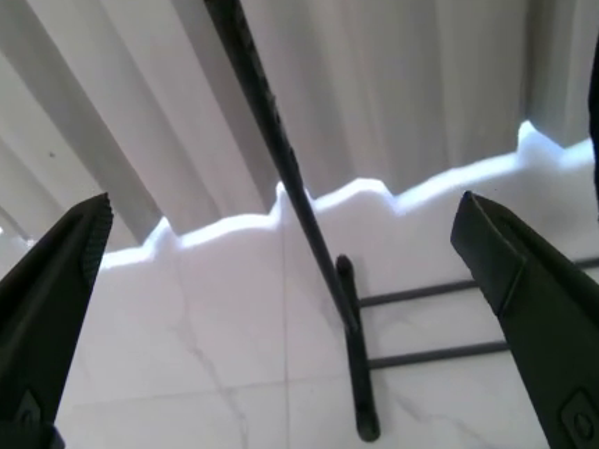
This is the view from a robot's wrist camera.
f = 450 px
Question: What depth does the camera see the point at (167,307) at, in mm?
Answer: about 1112 millimetres

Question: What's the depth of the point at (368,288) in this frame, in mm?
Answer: about 1017 millimetres

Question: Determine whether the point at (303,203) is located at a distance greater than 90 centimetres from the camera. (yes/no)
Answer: no

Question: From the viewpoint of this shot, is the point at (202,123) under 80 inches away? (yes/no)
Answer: yes

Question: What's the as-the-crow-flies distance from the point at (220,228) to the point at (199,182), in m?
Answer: about 0.150 metres

